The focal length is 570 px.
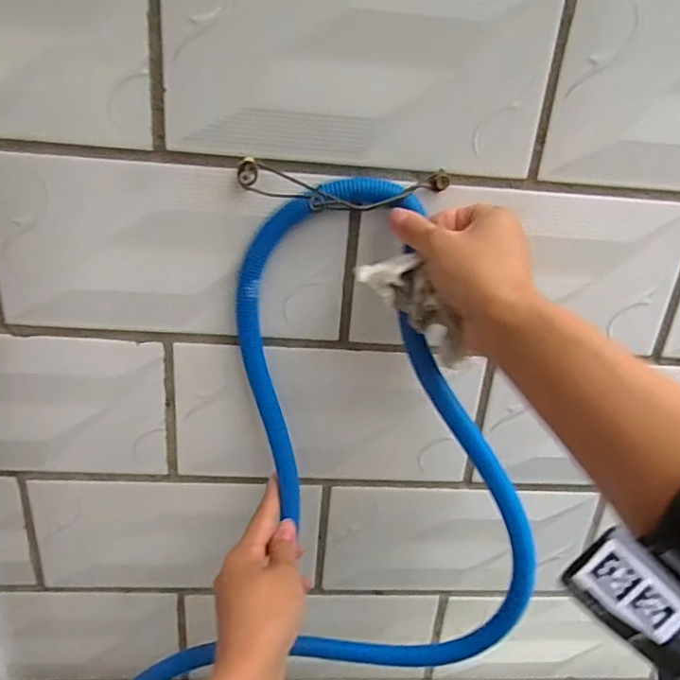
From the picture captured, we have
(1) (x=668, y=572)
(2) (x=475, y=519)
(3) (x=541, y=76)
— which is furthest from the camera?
(2) (x=475, y=519)

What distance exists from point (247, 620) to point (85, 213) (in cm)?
30.1

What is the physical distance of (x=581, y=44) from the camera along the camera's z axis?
1.261 feet

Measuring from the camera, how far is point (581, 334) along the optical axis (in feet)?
0.953

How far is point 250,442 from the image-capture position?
18.91 inches

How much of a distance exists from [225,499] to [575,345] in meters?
0.343

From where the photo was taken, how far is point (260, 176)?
0.394m

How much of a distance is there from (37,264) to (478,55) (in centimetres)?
34.7

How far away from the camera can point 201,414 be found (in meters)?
0.477

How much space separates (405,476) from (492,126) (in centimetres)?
30.1

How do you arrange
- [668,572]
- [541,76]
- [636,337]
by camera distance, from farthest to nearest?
[636,337] → [541,76] → [668,572]

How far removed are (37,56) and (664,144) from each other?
43.7 cm

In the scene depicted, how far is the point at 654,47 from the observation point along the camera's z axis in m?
0.386

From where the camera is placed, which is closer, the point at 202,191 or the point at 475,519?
the point at 202,191

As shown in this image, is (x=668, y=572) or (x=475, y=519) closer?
(x=668, y=572)

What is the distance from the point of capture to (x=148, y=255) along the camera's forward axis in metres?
0.424

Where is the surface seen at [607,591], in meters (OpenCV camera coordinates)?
(0.110, 0.104, 0.234)

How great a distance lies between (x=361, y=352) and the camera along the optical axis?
1.561 feet

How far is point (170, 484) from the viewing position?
50.5cm

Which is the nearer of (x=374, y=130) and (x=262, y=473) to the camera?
(x=374, y=130)

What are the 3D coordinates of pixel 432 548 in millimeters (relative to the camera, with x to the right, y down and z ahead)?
(89, 201, 545)

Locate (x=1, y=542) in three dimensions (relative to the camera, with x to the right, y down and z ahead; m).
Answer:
(-0.316, 0.189, 0.526)

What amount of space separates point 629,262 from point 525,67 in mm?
174
